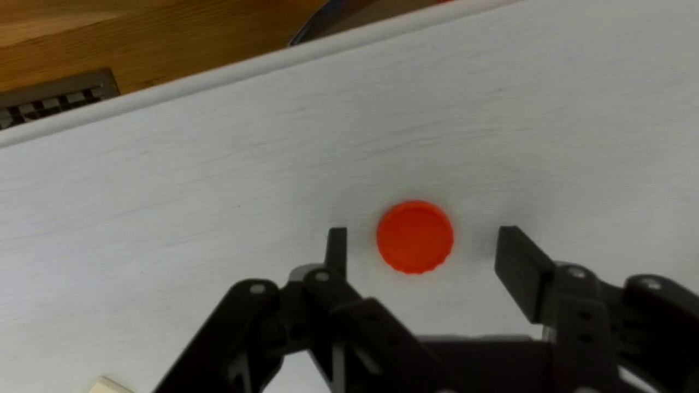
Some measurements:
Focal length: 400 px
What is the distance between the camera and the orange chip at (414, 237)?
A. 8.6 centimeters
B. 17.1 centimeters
B.
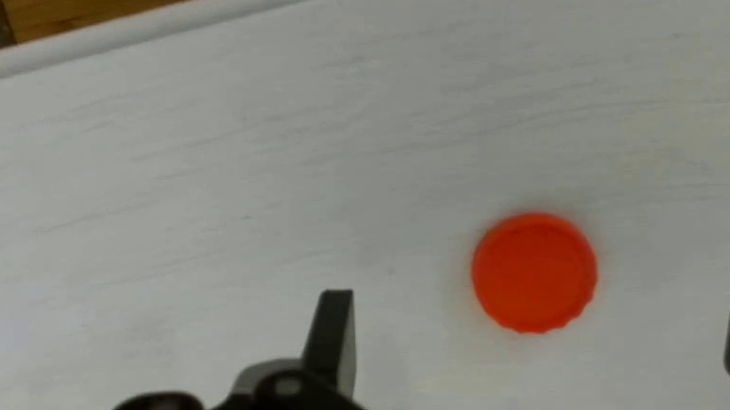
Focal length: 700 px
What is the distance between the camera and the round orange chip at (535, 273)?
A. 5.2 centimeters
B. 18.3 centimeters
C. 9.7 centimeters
B.
